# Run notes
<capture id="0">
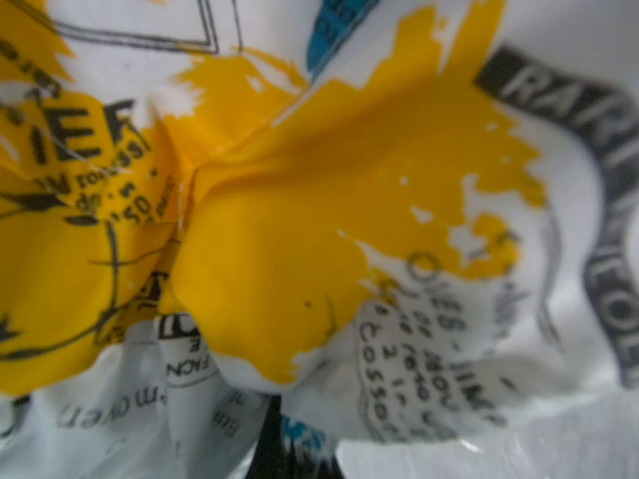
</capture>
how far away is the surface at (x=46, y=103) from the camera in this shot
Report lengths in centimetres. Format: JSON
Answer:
{"result_cm": 5.6}
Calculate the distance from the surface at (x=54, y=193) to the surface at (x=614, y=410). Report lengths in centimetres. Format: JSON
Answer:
{"result_cm": 25.8}
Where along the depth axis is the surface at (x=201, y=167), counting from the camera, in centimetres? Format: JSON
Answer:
{"result_cm": 7.1}
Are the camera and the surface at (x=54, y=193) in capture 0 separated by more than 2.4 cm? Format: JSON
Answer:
{"result": true}
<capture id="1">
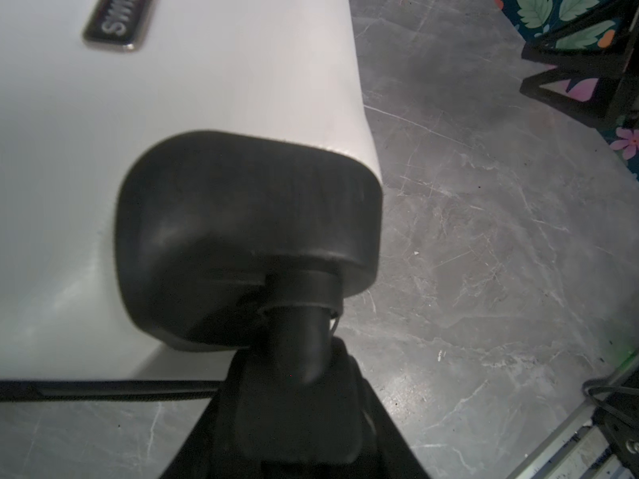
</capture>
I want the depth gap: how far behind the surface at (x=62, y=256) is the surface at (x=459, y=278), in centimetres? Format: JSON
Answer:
{"result_cm": 29.6}
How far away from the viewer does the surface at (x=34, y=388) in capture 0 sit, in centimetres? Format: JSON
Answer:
{"result_cm": 6.1}
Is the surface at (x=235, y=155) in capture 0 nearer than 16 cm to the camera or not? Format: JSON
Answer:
{"result": true}
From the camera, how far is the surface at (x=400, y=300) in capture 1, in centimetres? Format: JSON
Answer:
{"result_cm": 33.0}
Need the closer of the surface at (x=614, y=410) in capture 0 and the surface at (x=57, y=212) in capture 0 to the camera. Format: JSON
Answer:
{"result": "surface at (x=57, y=212) in capture 0"}
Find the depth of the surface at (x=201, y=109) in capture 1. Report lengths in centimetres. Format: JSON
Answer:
{"result_cm": 7.9}
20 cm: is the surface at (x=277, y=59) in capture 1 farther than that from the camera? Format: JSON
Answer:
{"result": false}
